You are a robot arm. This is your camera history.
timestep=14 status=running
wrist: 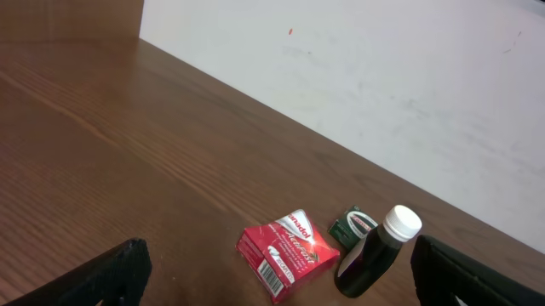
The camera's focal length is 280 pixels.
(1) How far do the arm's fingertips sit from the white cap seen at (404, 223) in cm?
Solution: 20.4
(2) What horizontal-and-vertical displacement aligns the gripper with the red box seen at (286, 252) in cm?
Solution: right: 1.2; down: 13.2
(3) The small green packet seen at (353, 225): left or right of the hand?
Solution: right
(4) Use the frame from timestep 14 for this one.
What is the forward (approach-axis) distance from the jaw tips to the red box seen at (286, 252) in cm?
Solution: 12.9
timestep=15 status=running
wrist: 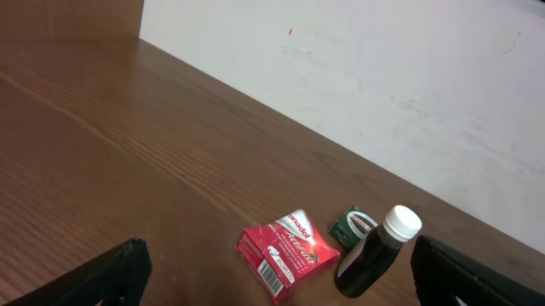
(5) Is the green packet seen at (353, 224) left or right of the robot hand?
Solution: right
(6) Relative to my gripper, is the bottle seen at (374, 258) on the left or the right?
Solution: right
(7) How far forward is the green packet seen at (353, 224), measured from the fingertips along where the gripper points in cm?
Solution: 21.4
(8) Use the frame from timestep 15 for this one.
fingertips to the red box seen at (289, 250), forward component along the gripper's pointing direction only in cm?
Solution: 13.2
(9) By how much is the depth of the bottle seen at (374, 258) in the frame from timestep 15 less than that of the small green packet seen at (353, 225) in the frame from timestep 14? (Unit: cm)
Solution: 8.8
